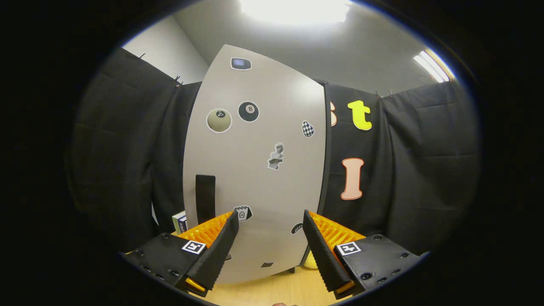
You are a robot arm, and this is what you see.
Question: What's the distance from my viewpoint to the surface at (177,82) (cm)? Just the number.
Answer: 77.5

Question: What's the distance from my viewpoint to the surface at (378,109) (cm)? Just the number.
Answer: 76.2

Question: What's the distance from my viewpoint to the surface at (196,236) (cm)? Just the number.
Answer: 8.5

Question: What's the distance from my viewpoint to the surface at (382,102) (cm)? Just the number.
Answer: 74.4

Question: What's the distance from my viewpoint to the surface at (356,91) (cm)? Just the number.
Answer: 78.4

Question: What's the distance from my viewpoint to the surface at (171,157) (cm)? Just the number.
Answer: 73.0

